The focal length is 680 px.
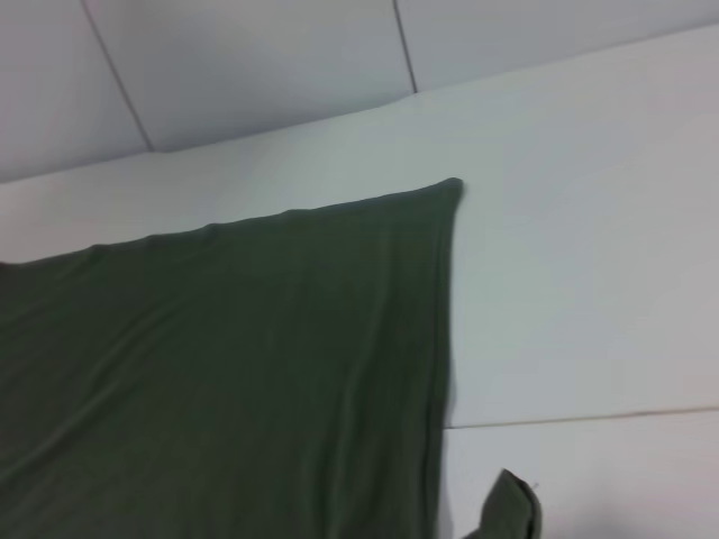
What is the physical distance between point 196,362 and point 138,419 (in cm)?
5.8

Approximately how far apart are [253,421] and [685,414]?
241mm

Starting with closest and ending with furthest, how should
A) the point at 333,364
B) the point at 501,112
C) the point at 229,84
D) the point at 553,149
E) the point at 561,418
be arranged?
the point at 561,418
the point at 333,364
the point at 553,149
the point at 501,112
the point at 229,84

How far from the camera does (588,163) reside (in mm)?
589

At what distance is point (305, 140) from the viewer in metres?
0.851

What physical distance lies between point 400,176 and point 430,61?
25.4 cm

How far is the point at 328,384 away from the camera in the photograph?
0.428 m

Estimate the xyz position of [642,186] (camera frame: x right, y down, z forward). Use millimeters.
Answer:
(213, -66, 531)

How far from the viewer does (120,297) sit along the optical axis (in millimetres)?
612

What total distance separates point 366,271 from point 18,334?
320 mm

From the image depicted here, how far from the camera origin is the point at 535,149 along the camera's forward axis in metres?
0.641

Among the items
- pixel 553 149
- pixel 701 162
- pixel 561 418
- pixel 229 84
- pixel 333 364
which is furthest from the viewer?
pixel 229 84

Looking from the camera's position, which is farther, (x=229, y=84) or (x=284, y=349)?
(x=229, y=84)

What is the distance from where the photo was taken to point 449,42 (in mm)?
844

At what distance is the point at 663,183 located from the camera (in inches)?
20.69

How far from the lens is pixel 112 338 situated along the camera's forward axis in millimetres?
555

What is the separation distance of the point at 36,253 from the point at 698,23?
0.803 meters

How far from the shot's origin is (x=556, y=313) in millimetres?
427

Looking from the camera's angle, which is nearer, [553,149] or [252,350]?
[252,350]

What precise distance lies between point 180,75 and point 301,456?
681 mm

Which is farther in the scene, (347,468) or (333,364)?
(333,364)

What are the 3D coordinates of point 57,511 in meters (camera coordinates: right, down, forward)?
(-0.179, 0.139, 0.399)

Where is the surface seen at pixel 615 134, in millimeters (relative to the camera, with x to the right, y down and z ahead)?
(226, -125, 623)
